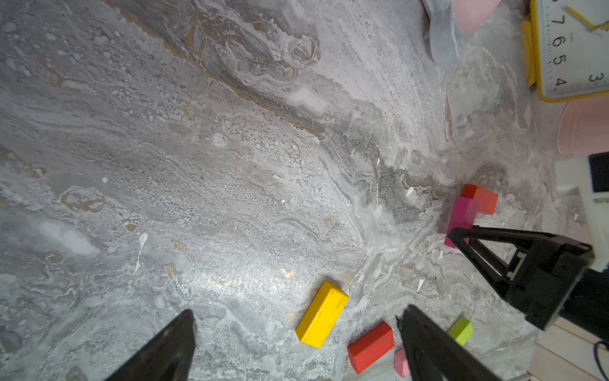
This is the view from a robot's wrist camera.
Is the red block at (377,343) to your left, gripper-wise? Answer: nope
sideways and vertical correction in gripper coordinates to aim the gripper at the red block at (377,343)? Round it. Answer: You'd move 10cm to the right and 18cm down.
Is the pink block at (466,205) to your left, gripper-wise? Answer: nope
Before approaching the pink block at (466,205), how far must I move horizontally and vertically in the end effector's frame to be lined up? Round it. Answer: Go 21cm to the right and 4cm down.
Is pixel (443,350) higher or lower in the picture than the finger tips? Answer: Pixel (443,350) is lower in the picture.
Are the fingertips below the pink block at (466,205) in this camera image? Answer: Yep.
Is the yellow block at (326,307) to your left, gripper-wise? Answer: nope
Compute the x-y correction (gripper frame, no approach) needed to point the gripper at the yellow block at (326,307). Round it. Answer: Go 3cm to the right and 10cm down.
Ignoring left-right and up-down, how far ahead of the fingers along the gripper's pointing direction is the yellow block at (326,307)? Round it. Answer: Roughly 8cm ahead of the tips.
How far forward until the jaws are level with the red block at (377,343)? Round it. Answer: Approx. 9cm.
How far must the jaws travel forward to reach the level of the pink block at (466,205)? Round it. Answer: Roughly 17cm ahead of the tips.
